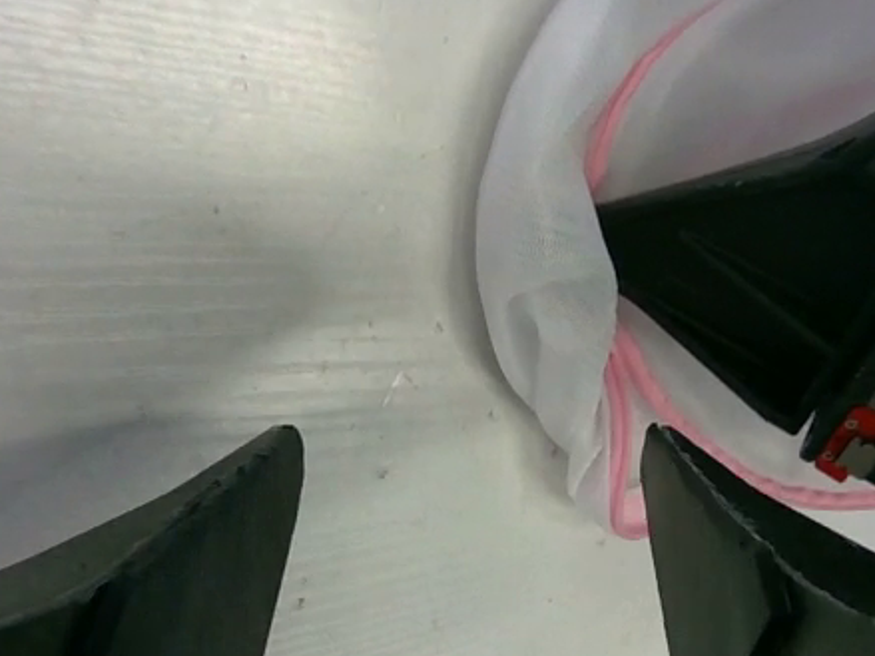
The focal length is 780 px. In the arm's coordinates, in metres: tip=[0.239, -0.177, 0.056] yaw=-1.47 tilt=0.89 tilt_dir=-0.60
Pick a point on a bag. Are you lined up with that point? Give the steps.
Bag: at (736, 32)
Spot straight below the gripper: (356, 376)
Error right in the image ~ 0.116 m
Error up in the image ~ 0.088 m
Image right, in the arm's axes = (cos(yaw), sin(yaw)) = (cos(-1.47), sin(-1.47)) = (0.101, -0.995)
Image up, in the arm's axes = (-sin(yaw), cos(yaw)) = (0.995, 0.101)
Move = error right * image right + error up * image up = 0.116 * (0.101, -0.995) + 0.088 * (0.995, 0.101) = (0.099, -0.107) m
Goal = tip + move = (0.239, -0.177) + (0.099, -0.107) = (0.338, -0.284) m
Length of the move = sqrt(0.099**2 + (-0.107)**2) = 0.146 m
Lined up (within 0.02 m)? 0.146 >= 0.02, so no
